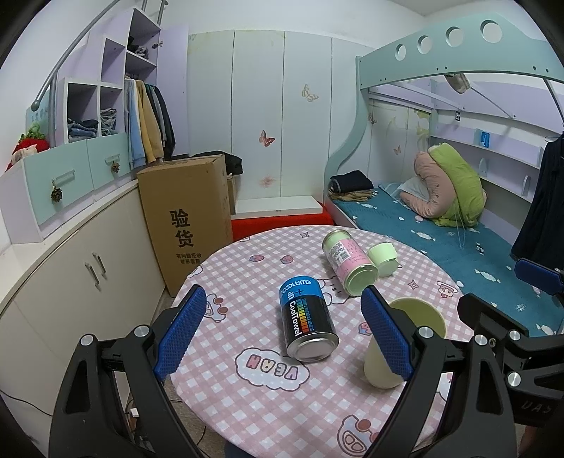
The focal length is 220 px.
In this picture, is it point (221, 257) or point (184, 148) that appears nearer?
point (221, 257)

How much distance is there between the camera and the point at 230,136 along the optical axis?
1.558m

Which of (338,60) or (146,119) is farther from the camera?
(338,60)

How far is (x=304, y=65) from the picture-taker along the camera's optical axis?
1.356m

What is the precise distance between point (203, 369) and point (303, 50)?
1946 mm

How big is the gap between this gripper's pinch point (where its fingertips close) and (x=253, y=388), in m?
0.180

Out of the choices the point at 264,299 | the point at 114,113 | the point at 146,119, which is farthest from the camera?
the point at 146,119

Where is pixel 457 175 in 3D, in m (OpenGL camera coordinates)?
(1.249, 0.385, -1.142)

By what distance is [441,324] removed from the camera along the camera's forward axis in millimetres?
168

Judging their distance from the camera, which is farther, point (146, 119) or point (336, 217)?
point (336, 217)

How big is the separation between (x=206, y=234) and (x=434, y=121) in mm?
2283

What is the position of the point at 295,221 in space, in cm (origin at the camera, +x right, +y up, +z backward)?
(9.2, 5.6, -153.3)

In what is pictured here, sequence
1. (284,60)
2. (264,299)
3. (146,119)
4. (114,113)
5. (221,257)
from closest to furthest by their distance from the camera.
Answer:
(264,299) → (221,257) → (114,113) → (146,119) → (284,60)

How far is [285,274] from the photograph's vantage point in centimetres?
42.3

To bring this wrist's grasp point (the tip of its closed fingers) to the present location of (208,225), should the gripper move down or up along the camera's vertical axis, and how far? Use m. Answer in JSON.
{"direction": "up", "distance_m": 0.058}

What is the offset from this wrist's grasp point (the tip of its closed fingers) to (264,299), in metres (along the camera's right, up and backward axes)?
(-0.031, -0.085, -0.229)

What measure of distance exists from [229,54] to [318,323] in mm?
1832

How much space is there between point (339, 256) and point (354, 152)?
1.613m

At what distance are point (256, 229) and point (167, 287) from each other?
738 millimetres

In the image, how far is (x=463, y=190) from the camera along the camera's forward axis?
1105 millimetres

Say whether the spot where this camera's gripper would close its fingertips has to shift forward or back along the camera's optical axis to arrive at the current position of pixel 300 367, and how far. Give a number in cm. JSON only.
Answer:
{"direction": "forward", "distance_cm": 10.9}

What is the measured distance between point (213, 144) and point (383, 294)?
1.612 metres

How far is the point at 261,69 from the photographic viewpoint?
133.9 cm

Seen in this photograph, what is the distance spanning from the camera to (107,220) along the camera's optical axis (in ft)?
2.268

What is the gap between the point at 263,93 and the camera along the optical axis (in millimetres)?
1437

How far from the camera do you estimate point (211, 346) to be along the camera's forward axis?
265 mm

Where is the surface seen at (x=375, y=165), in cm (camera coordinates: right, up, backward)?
(85.2, 58.6, -180.2)
